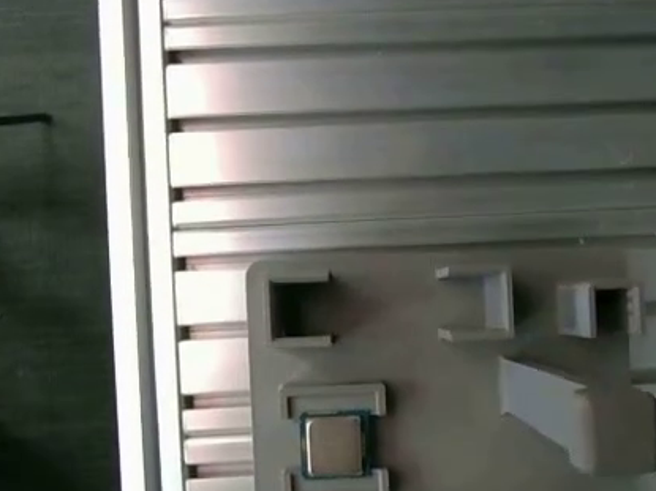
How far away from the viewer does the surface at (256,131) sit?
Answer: 36.9 centimeters
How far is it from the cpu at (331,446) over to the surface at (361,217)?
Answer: 13.0 centimeters
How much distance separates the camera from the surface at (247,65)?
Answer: 37.3 centimeters
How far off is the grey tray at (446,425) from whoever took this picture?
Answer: 34.6 centimeters
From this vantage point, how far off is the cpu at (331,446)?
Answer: 33.2 centimeters
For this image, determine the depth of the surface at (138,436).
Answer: 35.5 centimeters
